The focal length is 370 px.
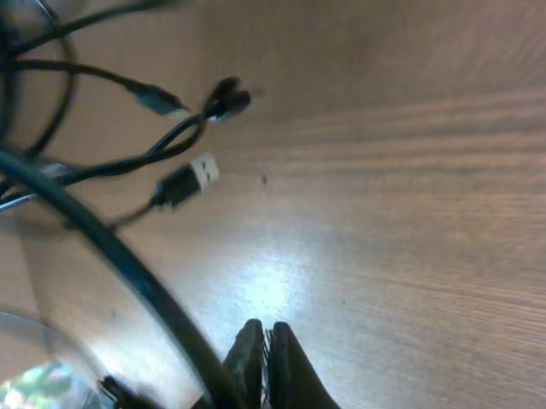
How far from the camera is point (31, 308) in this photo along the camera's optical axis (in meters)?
0.853

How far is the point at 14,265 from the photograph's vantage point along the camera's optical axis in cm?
82.9

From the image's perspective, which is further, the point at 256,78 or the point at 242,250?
the point at 242,250

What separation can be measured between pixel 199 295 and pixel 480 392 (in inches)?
10.08

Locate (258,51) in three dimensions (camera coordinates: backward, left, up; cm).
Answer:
(-25.8, 1.0, 10.7)

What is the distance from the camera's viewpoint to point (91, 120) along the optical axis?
0.457 metres

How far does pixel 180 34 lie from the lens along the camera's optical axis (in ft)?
1.016

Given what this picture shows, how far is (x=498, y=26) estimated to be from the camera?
16.4 centimetres

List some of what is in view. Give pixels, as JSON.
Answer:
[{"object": "USB plug", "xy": [200, 174]}, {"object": "thick blurred cord", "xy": [93, 232]}]

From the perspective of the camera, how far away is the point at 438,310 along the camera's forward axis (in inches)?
8.32

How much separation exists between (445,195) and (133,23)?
0.323 m

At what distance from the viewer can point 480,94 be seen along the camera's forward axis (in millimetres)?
174

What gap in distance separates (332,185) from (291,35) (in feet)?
0.330

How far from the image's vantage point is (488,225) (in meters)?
0.184

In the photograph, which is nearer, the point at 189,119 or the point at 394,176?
the point at 394,176

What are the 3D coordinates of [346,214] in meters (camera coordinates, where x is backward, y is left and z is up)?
(-0.238, -0.047, -0.006)

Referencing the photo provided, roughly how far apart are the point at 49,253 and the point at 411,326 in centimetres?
69.5

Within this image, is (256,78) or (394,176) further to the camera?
(256,78)
